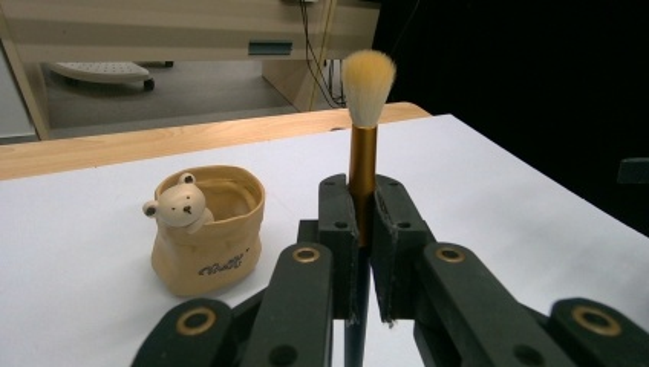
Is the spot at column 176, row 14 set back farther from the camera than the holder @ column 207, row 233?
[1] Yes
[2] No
1
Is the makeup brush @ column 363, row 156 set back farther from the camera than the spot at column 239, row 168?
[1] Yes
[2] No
2
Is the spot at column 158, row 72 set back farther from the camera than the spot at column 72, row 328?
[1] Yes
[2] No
1
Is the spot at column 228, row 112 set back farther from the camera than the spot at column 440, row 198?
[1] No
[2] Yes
2
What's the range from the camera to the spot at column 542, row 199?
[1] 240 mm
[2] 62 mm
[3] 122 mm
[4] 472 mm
4
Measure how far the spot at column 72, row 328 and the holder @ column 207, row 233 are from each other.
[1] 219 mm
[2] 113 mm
2
